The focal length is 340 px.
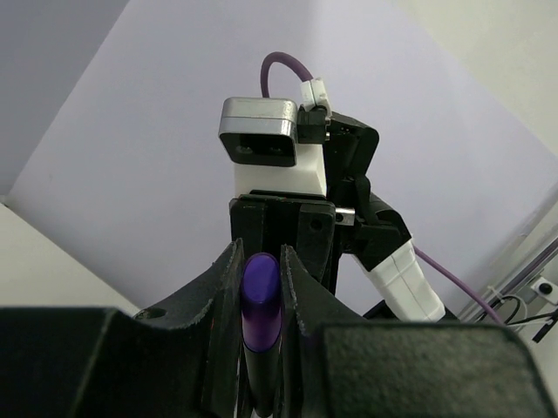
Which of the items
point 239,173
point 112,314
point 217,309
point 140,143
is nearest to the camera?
point 112,314

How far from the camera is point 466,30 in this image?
72.4cm

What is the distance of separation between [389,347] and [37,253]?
0.856m

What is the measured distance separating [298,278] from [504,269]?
0.870 meters

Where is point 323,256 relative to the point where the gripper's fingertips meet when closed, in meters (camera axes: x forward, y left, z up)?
(0.050, -0.032, -0.009)

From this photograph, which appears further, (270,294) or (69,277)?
(69,277)

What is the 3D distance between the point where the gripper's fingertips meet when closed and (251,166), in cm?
8.2

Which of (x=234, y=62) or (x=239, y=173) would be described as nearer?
(x=239, y=173)

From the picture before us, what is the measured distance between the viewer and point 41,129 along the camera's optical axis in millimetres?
754

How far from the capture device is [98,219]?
80.3 cm

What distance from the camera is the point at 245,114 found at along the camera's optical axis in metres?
0.183

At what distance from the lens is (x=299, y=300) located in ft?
0.281

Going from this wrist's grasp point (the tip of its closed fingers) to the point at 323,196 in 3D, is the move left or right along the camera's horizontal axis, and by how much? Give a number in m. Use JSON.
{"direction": "right", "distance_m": 0.035}

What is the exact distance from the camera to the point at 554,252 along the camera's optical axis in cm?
73.0

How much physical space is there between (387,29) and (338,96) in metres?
0.167

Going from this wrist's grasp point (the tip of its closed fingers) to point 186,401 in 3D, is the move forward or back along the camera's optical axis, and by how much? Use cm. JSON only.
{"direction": "back", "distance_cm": 8.6}

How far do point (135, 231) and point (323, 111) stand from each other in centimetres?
71.5

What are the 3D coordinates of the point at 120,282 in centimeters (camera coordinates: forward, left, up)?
(82.7, 38.3, -17.4)

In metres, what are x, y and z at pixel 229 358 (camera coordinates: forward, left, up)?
(0.100, 0.014, -0.043)

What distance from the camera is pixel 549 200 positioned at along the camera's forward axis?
75.6cm

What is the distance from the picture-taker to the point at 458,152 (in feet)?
2.448

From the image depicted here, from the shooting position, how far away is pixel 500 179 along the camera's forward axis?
2.467ft

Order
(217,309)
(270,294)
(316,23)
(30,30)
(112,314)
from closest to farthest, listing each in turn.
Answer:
(112,314) → (217,309) → (270,294) → (30,30) → (316,23)

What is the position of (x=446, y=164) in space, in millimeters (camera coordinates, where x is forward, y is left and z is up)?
(751, -374, 105)

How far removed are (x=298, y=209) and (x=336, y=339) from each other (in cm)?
17.3

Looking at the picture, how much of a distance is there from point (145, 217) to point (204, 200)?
0.148 m

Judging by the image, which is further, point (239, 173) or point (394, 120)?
point (394, 120)
